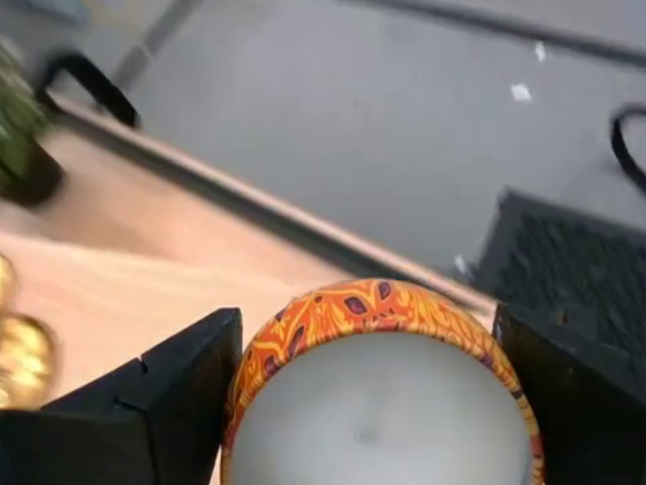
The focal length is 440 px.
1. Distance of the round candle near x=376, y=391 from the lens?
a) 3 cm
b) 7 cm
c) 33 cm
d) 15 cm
b) 7 cm
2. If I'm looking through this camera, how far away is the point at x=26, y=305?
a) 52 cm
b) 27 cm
b) 27 cm
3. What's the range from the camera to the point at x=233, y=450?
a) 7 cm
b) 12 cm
a) 7 cm
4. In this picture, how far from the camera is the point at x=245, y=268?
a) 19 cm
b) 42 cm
b) 42 cm
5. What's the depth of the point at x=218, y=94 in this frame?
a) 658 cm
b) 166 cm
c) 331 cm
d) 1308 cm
b) 166 cm
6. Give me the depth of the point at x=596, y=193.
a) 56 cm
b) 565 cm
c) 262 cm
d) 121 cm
d) 121 cm
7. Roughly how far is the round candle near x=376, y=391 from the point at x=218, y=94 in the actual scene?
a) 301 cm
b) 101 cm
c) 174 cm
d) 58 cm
c) 174 cm
